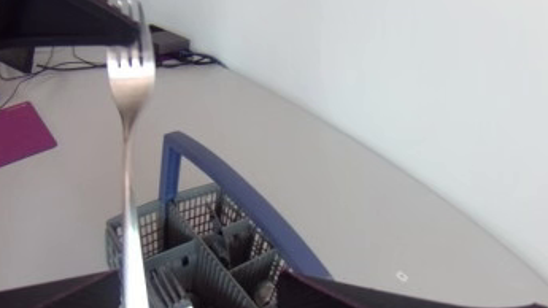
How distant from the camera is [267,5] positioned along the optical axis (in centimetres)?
88.4

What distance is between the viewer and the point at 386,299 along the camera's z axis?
0.07 metres

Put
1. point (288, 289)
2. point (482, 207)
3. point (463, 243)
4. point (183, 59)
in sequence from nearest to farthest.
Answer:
point (288, 289), point (463, 243), point (482, 207), point (183, 59)

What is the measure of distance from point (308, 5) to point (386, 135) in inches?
13.65

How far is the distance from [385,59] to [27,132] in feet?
2.49

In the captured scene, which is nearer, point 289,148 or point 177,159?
point 177,159

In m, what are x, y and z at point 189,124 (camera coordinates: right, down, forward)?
(-0.176, -0.063, 0.745)

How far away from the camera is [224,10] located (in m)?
0.99

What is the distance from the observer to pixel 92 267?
1.333 ft

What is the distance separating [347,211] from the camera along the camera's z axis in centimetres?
60.6

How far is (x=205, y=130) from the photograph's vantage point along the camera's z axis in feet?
2.41

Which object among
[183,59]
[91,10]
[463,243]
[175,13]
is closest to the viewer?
[91,10]

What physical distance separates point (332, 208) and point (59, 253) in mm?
434

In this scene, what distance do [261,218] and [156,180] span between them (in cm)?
38.9

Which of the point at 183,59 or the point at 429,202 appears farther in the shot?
the point at 183,59

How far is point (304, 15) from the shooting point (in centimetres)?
82.3

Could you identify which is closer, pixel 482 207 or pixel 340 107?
pixel 482 207

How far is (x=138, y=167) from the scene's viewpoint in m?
0.60

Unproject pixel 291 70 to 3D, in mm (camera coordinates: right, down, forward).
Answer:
(49, -211, 905)

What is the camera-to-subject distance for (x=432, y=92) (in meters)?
0.67

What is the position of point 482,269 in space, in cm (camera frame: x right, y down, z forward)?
(38.6, 19.2, 55.2)

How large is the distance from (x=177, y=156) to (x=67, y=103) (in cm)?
57.9

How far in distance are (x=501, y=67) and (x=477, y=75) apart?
0.176 feet
